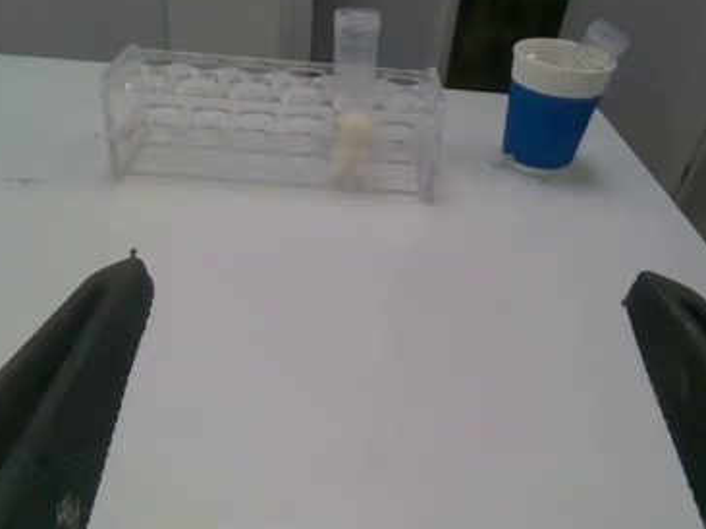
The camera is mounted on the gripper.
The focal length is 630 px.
Before the grasp: does the cup located at (554, 91) fit within a 1 inch grip aperture? (Y/N)
N
